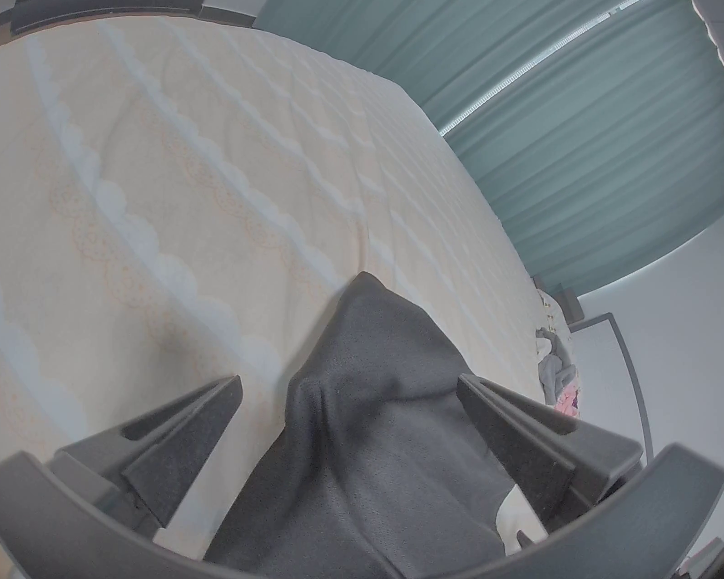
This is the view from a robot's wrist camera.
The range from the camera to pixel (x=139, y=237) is 8.3 centimetres.
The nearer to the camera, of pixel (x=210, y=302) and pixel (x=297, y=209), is pixel (x=210, y=302).
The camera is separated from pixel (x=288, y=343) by 12.5 centimetres.
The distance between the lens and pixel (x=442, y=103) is 116.0 centimetres.
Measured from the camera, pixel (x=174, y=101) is 10.9 centimetres away.
